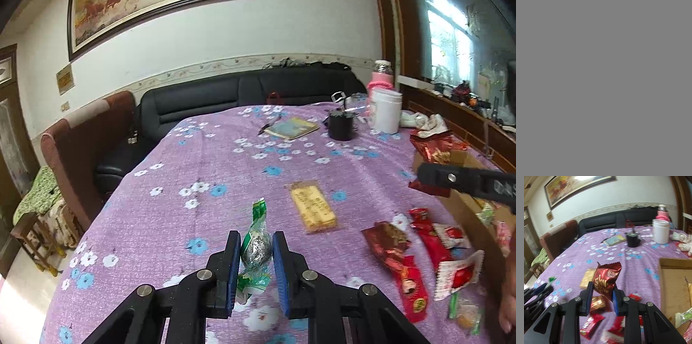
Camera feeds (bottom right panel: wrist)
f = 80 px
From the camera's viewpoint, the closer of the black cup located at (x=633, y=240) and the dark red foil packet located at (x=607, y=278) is the dark red foil packet.
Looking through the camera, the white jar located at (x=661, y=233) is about 0.285 m away.
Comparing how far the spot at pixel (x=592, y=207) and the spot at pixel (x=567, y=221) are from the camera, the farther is the spot at pixel (x=567, y=221).
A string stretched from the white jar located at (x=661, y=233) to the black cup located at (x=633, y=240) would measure 0.147 m.
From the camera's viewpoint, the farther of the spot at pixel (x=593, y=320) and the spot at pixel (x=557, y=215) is the spot at pixel (x=557, y=215).
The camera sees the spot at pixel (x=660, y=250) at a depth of 0.273 m.
